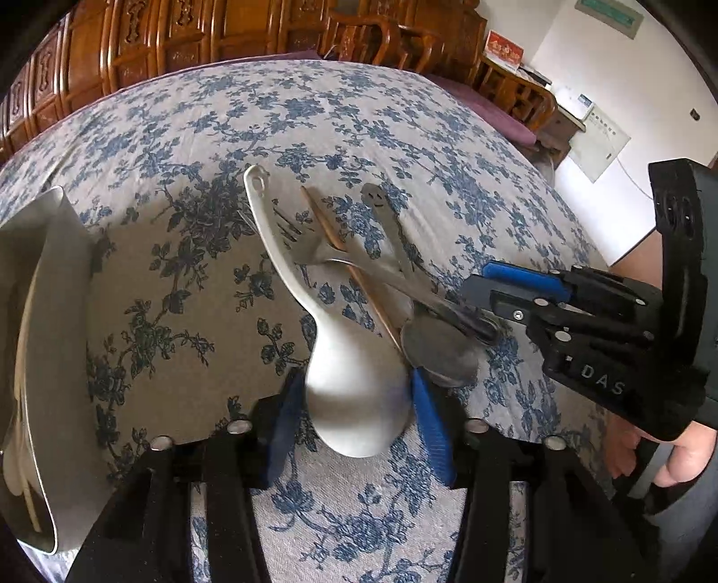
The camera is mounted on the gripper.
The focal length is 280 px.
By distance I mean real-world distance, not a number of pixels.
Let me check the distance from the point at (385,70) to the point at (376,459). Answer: approximately 665 mm
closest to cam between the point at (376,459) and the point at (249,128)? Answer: the point at (376,459)
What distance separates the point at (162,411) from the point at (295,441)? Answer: approximately 69 mm
